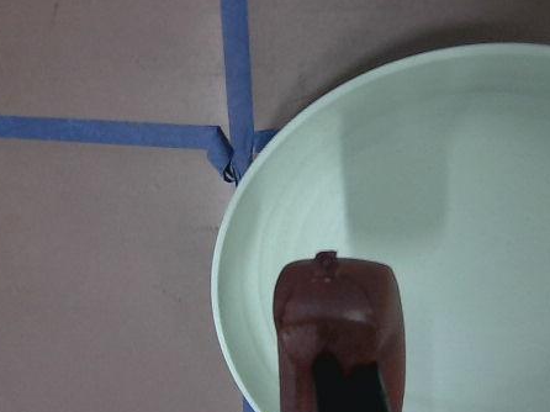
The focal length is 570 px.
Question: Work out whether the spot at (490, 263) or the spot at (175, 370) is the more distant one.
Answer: the spot at (175, 370)

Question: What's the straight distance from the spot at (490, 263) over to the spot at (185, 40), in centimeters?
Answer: 14.3 centimetres

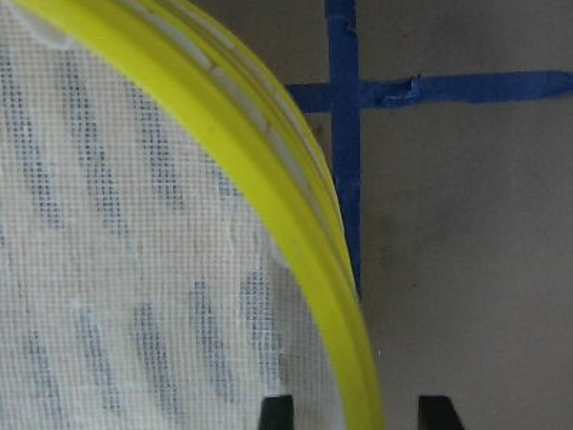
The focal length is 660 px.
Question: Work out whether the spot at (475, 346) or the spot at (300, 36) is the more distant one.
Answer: the spot at (475, 346)

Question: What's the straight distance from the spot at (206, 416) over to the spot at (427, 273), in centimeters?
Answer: 11.2 centimetres

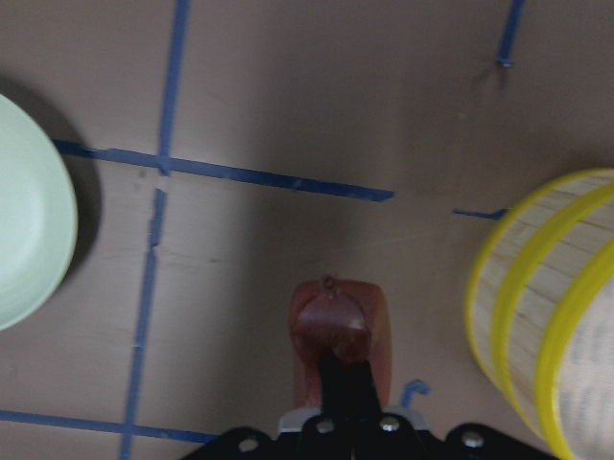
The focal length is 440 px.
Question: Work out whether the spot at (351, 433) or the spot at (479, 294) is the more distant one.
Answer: the spot at (479, 294)

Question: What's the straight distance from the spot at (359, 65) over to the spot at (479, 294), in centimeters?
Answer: 20.3 centimetres

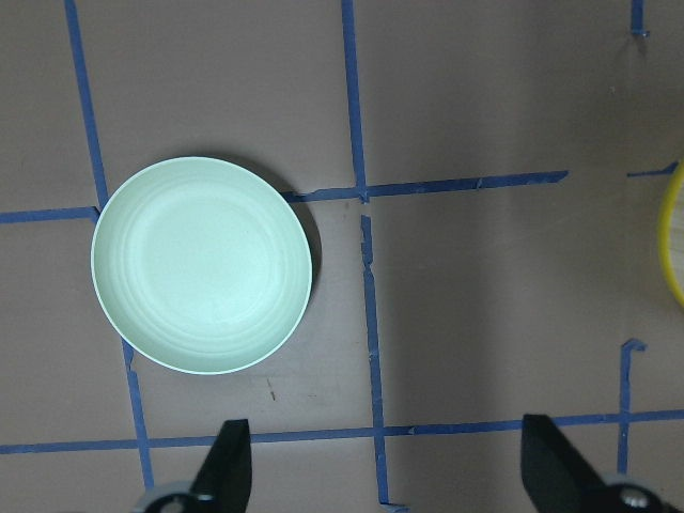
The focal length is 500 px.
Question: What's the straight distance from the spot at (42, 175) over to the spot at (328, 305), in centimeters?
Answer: 29.3 centimetres

